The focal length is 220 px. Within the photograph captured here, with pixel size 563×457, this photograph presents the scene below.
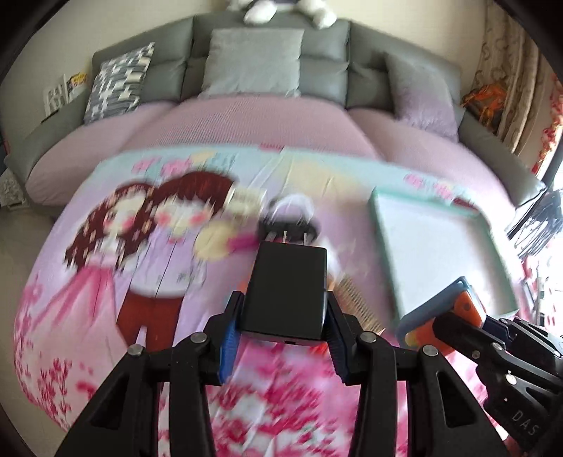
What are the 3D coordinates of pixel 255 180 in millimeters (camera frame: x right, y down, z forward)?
(-41, -104, 353)

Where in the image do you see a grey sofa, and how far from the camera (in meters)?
[325,73], 0.746 meters

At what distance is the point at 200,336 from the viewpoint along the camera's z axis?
0.074m

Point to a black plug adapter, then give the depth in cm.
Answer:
(287, 285), 10.3 cm

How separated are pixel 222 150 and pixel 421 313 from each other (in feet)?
1.431

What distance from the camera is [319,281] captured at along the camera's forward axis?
10.4 cm

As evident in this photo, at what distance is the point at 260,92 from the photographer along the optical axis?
684 mm

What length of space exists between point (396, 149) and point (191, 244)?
1.996ft

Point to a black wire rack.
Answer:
(538,225)

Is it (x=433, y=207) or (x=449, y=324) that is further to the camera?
(x=433, y=207)

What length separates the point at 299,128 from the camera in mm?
523

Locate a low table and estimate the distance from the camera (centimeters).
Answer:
(106, 316), 18.8 centimeters

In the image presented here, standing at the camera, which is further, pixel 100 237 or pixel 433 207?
pixel 433 207

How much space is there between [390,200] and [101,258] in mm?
469

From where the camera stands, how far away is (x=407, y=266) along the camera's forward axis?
268mm

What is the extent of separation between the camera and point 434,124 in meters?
0.690

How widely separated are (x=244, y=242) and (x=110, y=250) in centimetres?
20.6

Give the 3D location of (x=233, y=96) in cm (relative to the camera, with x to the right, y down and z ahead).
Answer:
(-17.7, -54.6, 66.6)

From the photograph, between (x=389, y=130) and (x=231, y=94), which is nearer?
(x=389, y=130)

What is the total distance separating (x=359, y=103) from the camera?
2.682ft

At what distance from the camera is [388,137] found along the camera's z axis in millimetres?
586
